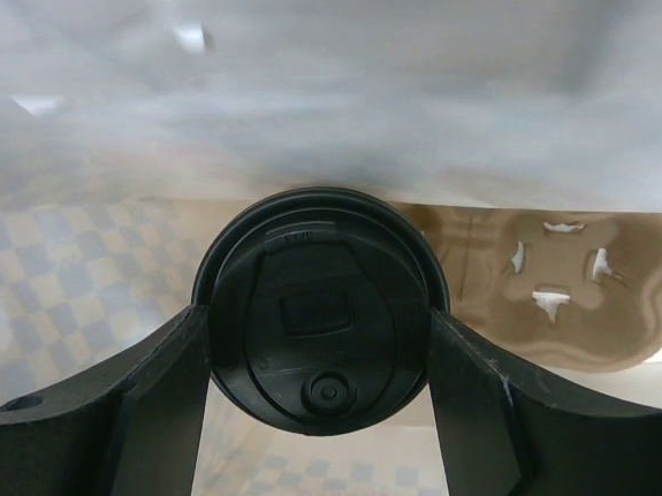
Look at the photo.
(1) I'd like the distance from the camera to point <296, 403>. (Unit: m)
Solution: 0.146 m
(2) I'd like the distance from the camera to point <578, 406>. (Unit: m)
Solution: 0.069 m
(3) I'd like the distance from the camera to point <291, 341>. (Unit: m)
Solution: 0.141 m
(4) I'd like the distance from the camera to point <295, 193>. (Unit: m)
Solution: 0.140 m
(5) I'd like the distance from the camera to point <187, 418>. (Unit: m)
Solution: 0.115 m
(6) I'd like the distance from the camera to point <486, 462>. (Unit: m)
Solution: 0.092 m
